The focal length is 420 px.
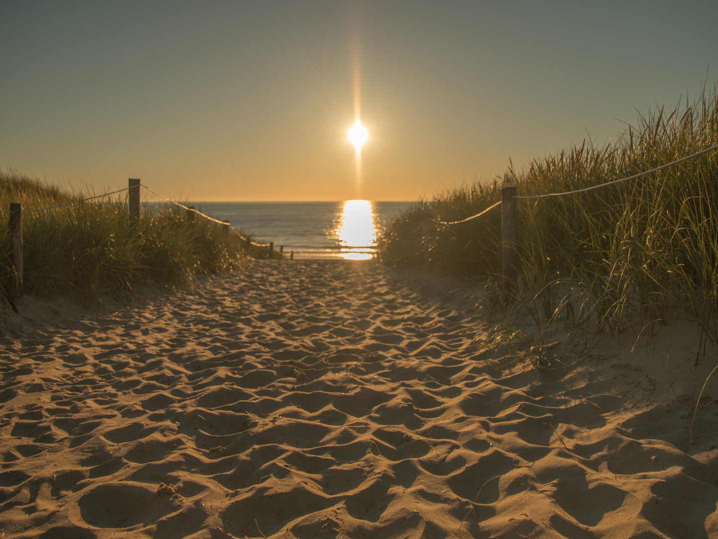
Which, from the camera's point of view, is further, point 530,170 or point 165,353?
point 530,170

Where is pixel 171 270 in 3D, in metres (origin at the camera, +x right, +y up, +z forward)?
(-2.85, -0.01, 6.46)

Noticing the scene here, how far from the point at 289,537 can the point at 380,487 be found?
0.47m

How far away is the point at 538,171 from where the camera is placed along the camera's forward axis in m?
6.03

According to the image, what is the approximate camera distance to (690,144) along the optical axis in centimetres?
335

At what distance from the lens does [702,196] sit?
8.98 feet

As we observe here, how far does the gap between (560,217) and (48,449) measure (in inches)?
175

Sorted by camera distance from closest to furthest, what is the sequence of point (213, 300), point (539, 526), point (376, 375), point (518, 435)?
1. point (539, 526)
2. point (518, 435)
3. point (376, 375)
4. point (213, 300)

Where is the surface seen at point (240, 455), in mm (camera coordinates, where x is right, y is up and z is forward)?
(-604, -949, 2164)

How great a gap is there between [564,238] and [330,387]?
2.90m

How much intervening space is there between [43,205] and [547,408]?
6.62m

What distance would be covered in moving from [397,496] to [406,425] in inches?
26.2

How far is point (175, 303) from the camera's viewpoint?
18.6 ft

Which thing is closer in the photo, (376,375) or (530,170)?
(376,375)

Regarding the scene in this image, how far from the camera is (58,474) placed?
197 cm

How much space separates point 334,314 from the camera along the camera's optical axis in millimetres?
5250

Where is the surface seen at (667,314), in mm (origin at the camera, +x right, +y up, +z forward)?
(2002, -290, 2761)

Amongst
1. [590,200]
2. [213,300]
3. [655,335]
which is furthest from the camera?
[213,300]

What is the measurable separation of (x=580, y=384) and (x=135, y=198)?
6525 millimetres

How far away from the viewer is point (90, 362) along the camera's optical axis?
11.4 ft

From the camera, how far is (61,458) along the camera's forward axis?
2116 millimetres

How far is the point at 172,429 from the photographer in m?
2.42

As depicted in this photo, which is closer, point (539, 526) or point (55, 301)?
point (539, 526)
